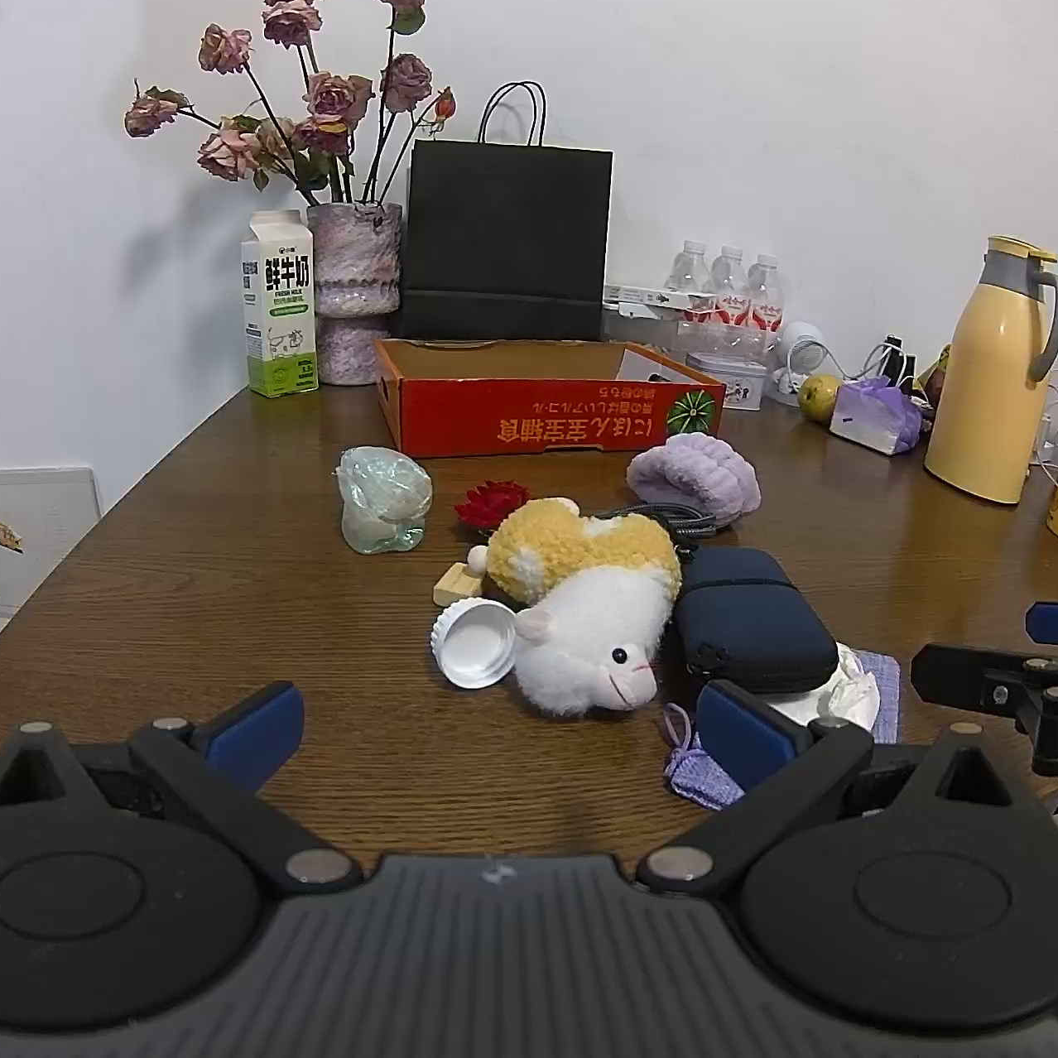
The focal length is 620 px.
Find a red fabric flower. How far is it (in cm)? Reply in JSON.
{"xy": [492, 502], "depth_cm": 39.0}
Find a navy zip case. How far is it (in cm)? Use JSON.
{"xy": [749, 620], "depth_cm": 26.2}
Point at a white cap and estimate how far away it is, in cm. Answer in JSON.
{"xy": [476, 645], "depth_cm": 26.8}
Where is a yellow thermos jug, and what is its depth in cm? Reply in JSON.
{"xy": [993, 380], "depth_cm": 51.2}
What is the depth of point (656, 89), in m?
0.705
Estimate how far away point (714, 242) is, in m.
0.816
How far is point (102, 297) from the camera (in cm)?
77.1
